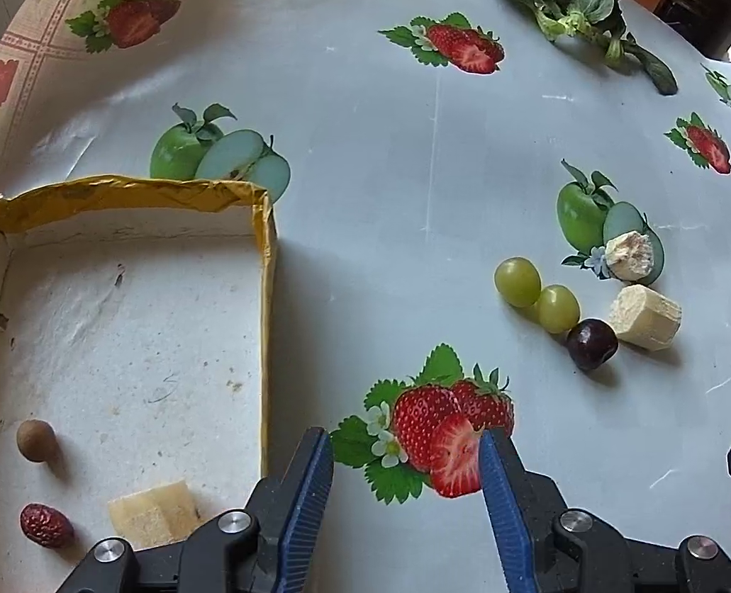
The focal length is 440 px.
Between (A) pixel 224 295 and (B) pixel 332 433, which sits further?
(A) pixel 224 295

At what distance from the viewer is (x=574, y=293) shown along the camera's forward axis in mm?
235

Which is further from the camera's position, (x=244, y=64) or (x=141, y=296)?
(x=244, y=64)

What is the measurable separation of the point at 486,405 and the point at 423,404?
0.104 ft

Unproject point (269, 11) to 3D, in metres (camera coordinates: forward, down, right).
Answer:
(0.268, -0.211, -0.075)

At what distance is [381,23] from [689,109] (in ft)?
1.015

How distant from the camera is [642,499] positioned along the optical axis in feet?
0.594

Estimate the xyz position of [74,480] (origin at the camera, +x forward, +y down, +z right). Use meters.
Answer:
(0.166, 0.086, -0.145)

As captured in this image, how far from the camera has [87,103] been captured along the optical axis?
0.246 meters

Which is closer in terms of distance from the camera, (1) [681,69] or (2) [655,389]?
(2) [655,389]

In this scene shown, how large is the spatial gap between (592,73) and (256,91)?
27.4 cm

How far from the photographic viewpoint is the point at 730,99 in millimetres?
348

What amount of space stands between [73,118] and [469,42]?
11.59 inches

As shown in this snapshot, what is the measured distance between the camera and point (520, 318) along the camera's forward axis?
8.89 inches

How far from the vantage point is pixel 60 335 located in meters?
0.195

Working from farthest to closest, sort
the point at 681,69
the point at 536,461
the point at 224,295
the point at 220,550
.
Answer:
1. the point at 681,69
2. the point at 224,295
3. the point at 536,461
4. the point at 220,550

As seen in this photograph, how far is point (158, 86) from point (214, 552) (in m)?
0.289

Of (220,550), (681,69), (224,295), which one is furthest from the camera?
(681,69)

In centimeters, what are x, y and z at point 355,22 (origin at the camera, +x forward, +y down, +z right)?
(27.2, -19.9, -1.1)

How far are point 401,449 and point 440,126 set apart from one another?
19.1 cm

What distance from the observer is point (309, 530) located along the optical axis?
86mm

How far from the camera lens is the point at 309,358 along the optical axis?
0.207 meters

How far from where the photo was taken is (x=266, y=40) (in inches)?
10.32
